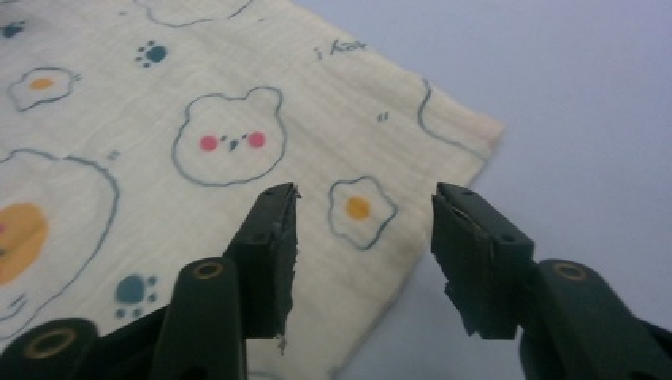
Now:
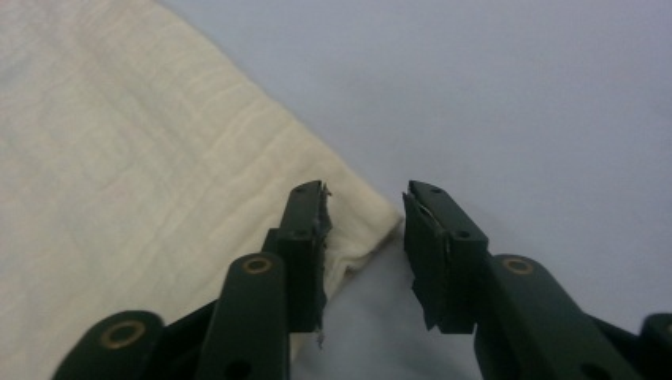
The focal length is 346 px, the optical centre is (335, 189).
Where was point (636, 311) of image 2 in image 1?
out of view
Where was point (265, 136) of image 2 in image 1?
hidden
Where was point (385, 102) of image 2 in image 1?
hidden
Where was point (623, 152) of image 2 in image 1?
hidden
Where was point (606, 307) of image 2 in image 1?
out of view
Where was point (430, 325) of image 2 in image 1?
on the gripper
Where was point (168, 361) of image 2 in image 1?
on the gripper
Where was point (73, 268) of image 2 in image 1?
out of view
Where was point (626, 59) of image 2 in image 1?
[550, 213]
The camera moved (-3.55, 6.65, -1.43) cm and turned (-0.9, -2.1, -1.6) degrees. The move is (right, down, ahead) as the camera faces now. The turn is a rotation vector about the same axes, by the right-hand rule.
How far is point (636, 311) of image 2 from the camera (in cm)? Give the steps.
Match in image 1: out of view, so can't triangulate
Depth ≈ 10.5 cm
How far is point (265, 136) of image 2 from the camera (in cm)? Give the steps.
Match in image 1: hidden, so can't triangulate
Depth ≈ 12.2 cm
